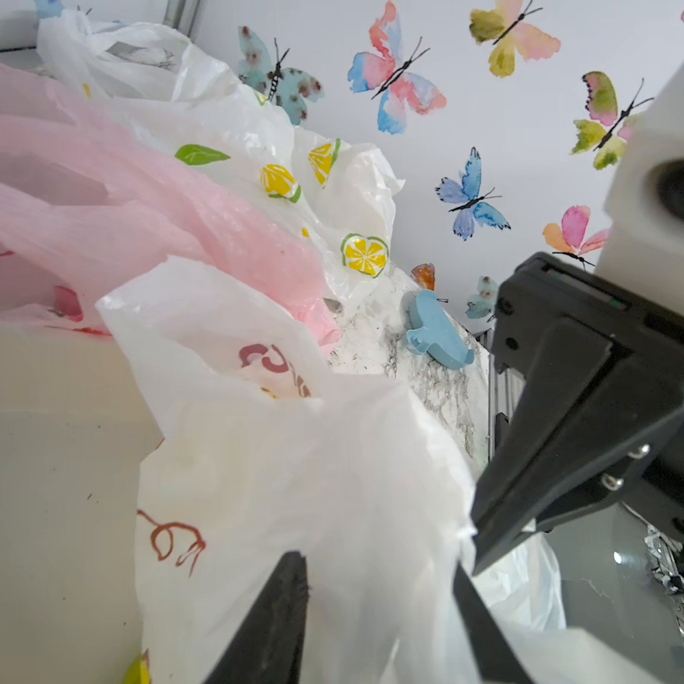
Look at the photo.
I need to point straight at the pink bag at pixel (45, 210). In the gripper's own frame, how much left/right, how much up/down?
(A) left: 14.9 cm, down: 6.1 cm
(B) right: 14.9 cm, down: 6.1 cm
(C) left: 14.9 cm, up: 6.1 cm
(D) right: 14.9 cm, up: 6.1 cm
C
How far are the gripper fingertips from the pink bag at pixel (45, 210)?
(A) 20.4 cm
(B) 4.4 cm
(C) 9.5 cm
A
